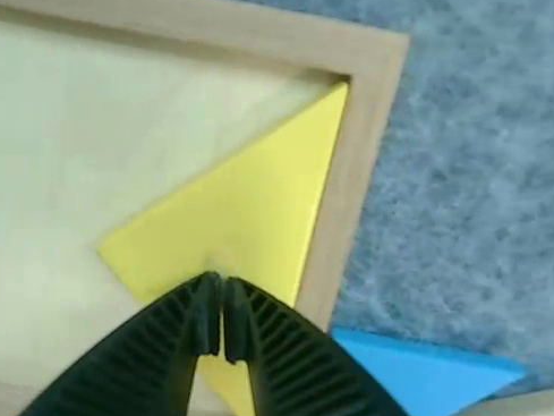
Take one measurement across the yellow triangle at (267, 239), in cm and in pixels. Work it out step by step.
Physical size: about 3.5 cm
Edges: (220, 165), (298, 286)
Size in the image = sqrt((298 - 220)^2 + (286 - 165)^2) = 144 px
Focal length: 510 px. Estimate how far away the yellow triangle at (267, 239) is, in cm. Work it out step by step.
Depth = focal length * physical size / size in the image = 510 * 3.5 / 144 = 12.4 cm
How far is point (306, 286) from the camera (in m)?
0.12
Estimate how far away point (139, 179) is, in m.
0.12
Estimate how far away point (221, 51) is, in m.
0.11
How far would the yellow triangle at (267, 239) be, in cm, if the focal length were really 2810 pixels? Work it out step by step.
Depth = focal length * physical size / size in the image = 2810 * 3.5 / 144 = 68.3 cm
